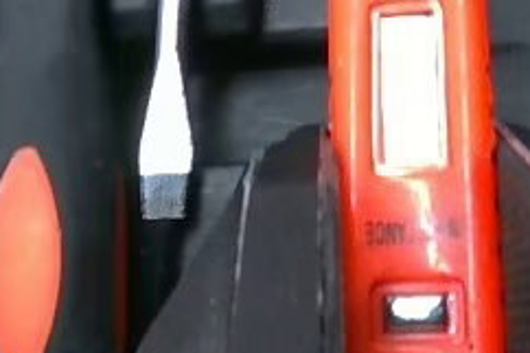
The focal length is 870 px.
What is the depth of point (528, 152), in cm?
8.6
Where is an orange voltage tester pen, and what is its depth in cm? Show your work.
Pixel: (412, 71)
Endpoints: (332, 98), (492, 92)
Size in pixels = sqrt((492 - 332)**2 + (98 - 92)**2) = 160 px
True size ~ 1.8 cm
Depth = focal length * true size / size in pixels = 870 * 1.8 / 160 = 9.8 cm
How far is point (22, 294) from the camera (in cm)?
11.4
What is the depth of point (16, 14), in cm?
12.9
